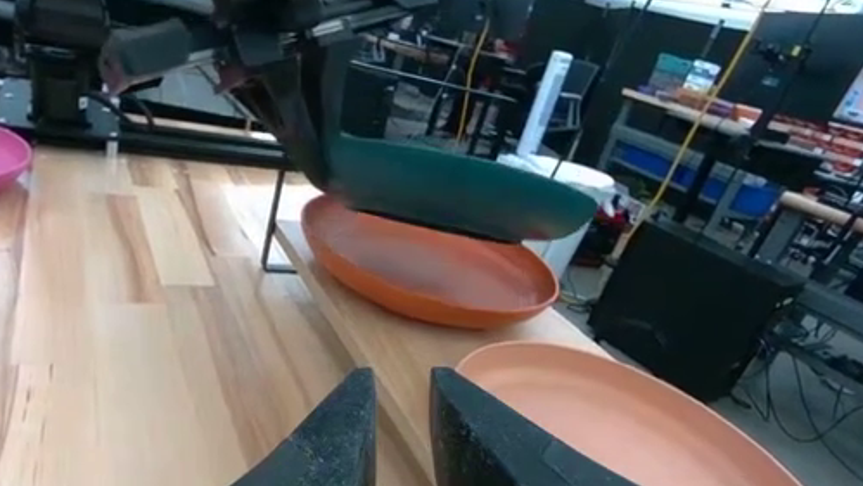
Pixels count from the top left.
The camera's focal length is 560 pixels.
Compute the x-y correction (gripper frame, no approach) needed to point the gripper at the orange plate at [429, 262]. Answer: 0.049 m to the right and 0.077 m down
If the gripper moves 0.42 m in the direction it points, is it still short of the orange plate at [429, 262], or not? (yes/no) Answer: no
